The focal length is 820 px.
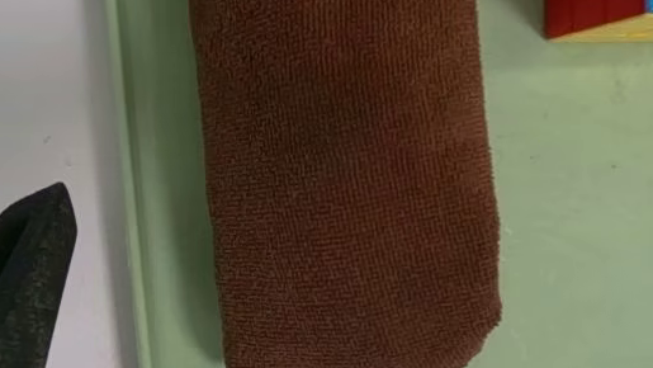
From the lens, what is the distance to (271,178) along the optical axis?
19.4 centimetres

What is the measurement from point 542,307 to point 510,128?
2.33 inches

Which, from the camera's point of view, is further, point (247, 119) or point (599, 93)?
point (599, 93)

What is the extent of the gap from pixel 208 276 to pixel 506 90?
109 millimetres

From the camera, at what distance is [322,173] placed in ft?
0.621

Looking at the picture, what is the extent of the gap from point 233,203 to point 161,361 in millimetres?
65

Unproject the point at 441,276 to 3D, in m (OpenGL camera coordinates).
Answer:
(0.027, -0.022, -0.191)

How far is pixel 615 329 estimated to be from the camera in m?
0.272

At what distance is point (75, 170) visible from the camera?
0.765 ft

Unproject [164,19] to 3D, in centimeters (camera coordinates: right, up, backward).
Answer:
(-4.6, 4.6, -23.5)

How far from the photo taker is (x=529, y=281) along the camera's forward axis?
10.42 inches

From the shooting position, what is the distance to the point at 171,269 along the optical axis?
0.776 feet

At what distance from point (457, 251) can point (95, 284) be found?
10.8cm

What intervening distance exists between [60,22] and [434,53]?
0.109m

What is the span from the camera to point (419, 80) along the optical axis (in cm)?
18.8

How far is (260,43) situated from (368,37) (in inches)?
0.98

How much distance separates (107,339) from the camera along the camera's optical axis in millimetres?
237

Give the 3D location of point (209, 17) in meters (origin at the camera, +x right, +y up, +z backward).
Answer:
(-0.028, 0.040, -0.201)

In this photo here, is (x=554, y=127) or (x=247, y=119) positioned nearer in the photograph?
(x=247, y=119)

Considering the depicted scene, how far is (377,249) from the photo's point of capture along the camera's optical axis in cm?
18.9
